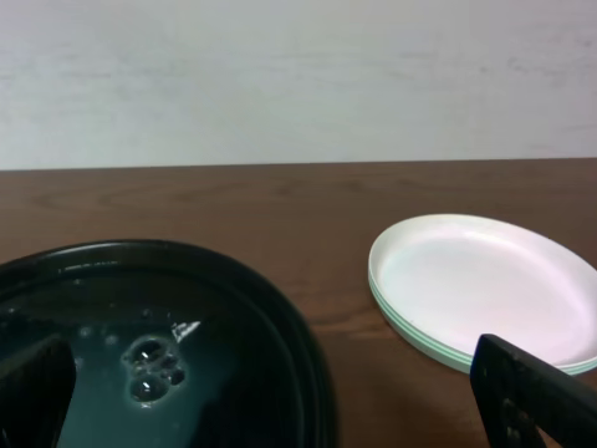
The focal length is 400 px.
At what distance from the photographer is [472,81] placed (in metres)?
0.574

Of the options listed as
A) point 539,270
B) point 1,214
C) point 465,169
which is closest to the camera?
point 539,270

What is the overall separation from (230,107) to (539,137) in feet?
1.499

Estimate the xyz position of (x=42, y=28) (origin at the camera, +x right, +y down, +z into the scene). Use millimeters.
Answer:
(-334, -256, 497)

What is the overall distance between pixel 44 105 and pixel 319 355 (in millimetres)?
530

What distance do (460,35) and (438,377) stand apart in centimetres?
44.9

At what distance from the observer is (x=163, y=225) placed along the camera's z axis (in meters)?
0.464

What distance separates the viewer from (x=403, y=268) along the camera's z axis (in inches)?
15.27

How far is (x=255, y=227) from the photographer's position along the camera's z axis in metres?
0.464

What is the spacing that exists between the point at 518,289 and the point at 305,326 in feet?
0.645

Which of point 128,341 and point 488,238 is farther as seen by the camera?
point 488,238

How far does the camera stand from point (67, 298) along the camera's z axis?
0.345 meters

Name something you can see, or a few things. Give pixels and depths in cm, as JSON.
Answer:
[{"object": "big black tray", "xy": [282, 330], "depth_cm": 31.4}, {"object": "table", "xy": [345, 213], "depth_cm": 49.4}, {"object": "plates", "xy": [495, 293], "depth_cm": 36.3}]

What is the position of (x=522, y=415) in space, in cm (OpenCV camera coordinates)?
(4.4, 3.8, 8.3)

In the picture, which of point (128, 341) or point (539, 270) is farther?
point (539, 270)

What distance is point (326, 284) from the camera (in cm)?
38.0

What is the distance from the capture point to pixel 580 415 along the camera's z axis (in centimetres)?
6.8

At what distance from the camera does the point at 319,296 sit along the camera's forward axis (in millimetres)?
364
